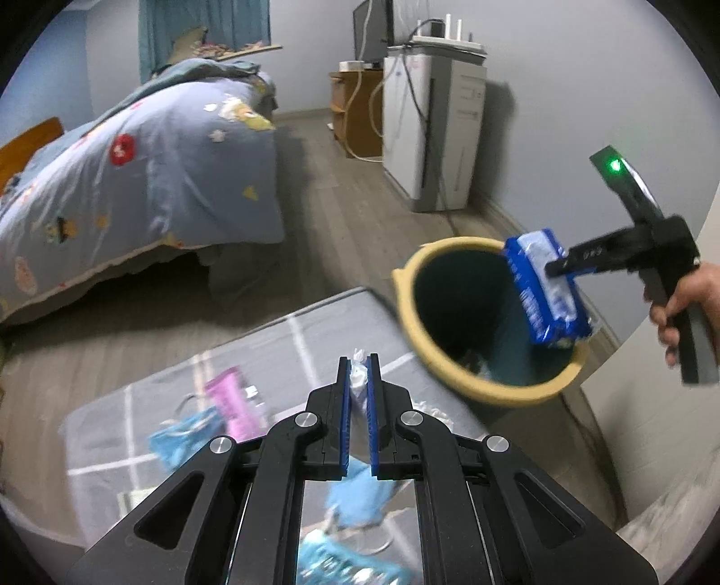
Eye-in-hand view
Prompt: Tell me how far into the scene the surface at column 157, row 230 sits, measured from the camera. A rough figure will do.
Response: The surface at column 157, row 230 sits about 47 centimetres away.

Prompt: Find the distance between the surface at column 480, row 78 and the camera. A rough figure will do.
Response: About 61 centimetres.

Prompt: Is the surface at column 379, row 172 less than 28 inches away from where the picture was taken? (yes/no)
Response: no

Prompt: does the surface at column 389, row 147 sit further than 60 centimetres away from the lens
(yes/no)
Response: yes

